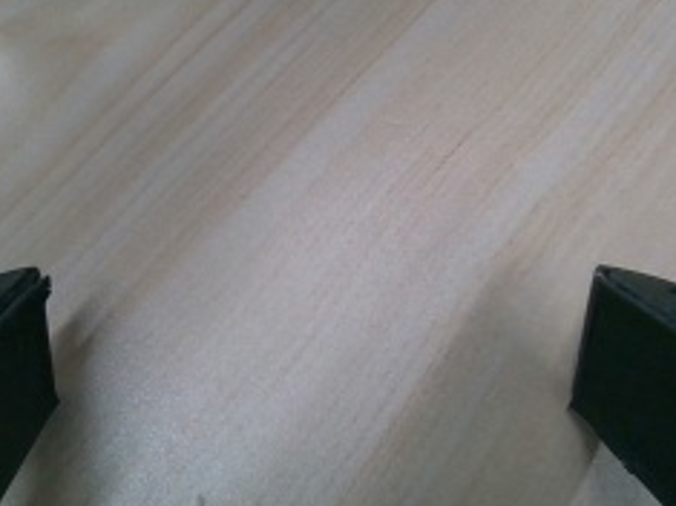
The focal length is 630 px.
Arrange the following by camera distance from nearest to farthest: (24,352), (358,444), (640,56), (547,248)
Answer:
(24,352), (358,444), (547,248), (640,56)

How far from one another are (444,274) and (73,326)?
0.066m

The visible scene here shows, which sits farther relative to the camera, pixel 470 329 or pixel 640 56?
pixel 640 56

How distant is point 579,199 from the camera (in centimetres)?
12.5

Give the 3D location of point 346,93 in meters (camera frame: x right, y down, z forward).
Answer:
(0.001, -0.033, 0.130)

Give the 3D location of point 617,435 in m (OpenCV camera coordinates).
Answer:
(0.036, 0.024, 0.088)

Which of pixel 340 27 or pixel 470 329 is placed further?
pixel 340 27

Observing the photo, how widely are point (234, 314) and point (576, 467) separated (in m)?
0.059

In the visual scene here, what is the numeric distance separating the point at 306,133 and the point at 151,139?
3.1cm

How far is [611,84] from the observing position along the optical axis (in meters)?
0.139

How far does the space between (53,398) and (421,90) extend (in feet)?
0.304

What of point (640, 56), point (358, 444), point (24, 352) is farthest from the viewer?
point (640, 56)

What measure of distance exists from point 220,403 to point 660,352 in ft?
0.202

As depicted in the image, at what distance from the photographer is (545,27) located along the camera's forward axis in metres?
0.145

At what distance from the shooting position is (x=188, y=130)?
122mm

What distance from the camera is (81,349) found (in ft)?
0.328

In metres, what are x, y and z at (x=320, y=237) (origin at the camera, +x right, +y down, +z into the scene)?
(-0.004, -0.003, 0.115)

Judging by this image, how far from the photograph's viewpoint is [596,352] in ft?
0.291

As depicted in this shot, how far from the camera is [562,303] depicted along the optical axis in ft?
0.377

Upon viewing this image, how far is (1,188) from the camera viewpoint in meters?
0.111

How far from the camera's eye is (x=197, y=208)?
115 millimetres

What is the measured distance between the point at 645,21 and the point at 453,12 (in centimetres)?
4.3

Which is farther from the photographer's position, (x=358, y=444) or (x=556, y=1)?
(x=556, y=1)
